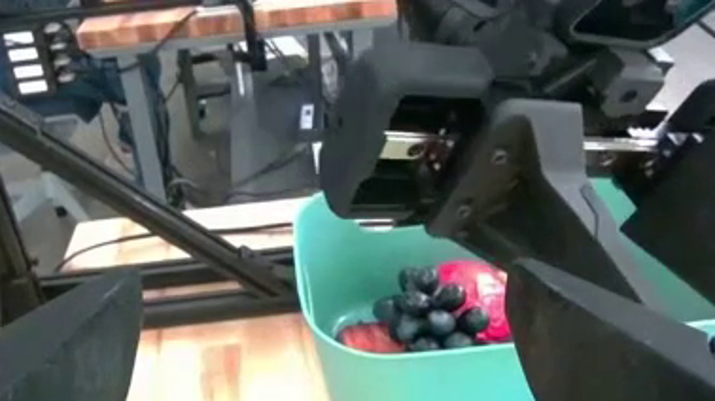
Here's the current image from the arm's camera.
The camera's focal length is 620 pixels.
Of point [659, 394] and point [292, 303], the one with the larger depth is point [292, 303].
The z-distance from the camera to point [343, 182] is 19.6 cm.
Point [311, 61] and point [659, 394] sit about 267.1 cm from each other.
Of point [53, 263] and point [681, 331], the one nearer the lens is point [681, 331].
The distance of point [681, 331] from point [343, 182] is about 12.4 cm.
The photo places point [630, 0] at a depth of 20.3 cm.
